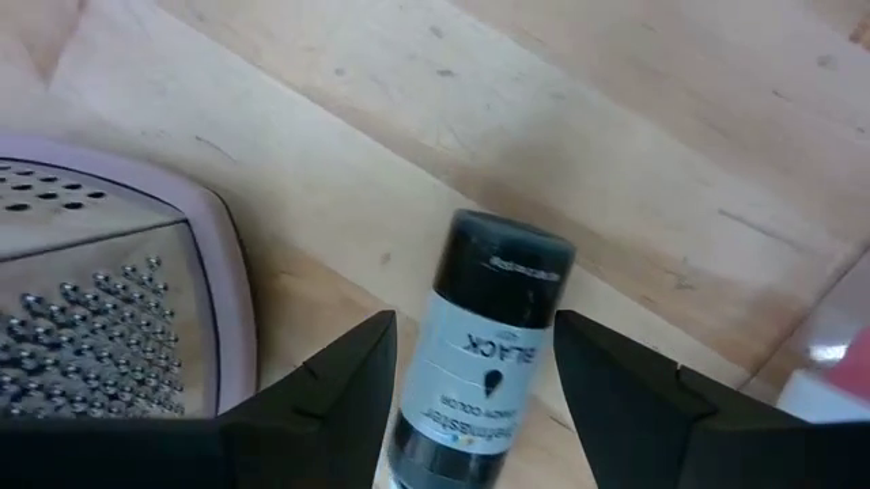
<question>If I nudge the pink-rimmed metal grater closer to the small bottle located at column 479, row 367, which way does it travel in the photo, left or right?</question>
<answer>Right</answer>
<question>Does hugging the right side of the frame give less or more clearance from the pink-rimmed metal grater than hugging the left side?</question>
<answer>More</answer>
